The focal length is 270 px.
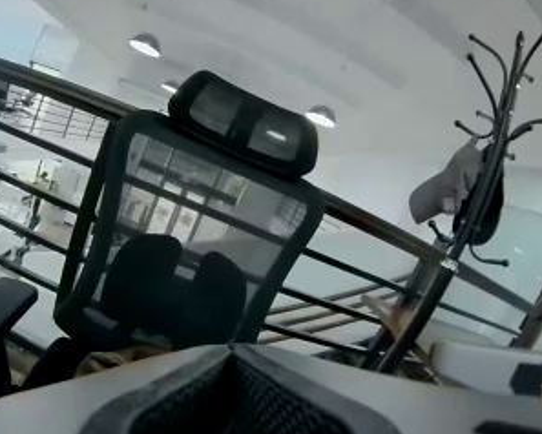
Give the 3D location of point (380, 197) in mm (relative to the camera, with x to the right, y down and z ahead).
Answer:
(1726, -291, 4267)

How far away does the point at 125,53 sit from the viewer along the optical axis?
400.8 centimetres

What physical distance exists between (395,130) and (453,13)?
79.29 inches

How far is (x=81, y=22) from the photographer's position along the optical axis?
3.318 meters

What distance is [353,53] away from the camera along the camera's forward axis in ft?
12.616

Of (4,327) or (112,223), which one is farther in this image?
(112,223)

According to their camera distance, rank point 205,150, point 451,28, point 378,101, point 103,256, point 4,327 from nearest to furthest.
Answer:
point 4,327 < point 103,256 < point 205,150 < point 451,28 < point 378,101

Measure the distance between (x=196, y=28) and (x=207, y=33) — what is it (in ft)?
0.697

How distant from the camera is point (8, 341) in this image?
0.709 meters

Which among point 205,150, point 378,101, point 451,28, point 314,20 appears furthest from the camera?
point 378,101

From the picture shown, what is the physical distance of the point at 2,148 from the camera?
1.990 ft

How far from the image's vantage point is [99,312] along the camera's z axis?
51.4 centimetres

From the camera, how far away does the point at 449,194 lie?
68.4 cm

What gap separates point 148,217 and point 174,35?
4.800m

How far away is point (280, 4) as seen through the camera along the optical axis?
3.343 metres

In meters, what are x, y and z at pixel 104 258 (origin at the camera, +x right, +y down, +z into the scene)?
(-0.345, 0.090, 0.508)

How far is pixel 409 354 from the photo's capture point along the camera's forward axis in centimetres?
74.0

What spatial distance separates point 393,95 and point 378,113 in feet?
1.283

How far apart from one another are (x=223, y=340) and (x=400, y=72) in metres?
4.594

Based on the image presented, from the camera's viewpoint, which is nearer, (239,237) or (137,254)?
(137,254)

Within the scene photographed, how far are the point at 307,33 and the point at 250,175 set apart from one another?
13.753ft

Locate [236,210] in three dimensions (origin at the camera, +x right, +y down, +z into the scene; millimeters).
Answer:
(-78, -14, 622)

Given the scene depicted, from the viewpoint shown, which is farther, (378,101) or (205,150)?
(378,101)
